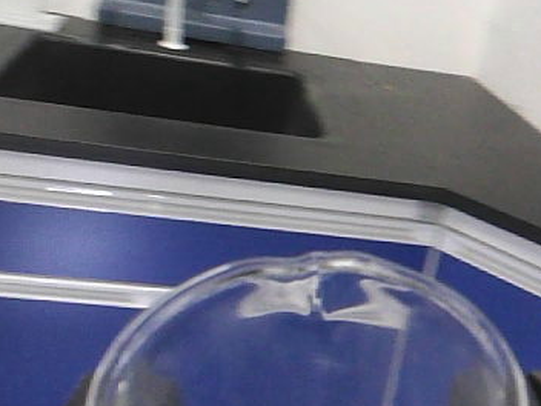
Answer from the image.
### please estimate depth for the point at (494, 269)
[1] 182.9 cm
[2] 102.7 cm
2

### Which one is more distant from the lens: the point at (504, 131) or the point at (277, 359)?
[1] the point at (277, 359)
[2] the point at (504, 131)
2

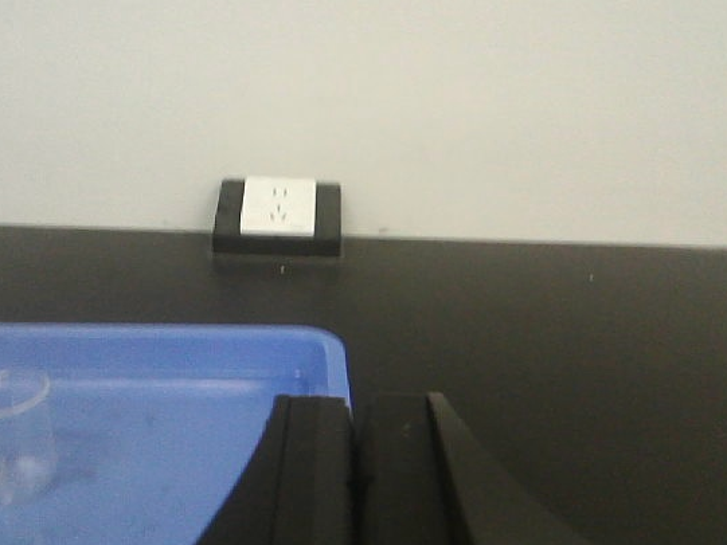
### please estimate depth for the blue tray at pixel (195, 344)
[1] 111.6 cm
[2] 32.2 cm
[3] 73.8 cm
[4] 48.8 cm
4

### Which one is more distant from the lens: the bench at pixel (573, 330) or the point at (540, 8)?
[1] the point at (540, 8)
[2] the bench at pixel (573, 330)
1

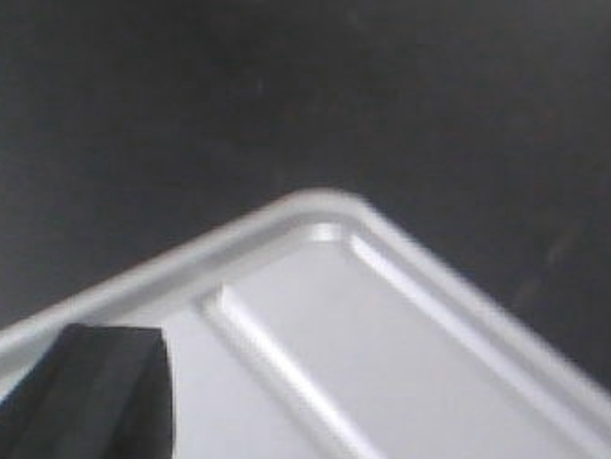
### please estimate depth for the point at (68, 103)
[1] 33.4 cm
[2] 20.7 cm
1

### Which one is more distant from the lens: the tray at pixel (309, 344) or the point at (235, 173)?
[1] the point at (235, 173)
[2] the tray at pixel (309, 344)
1

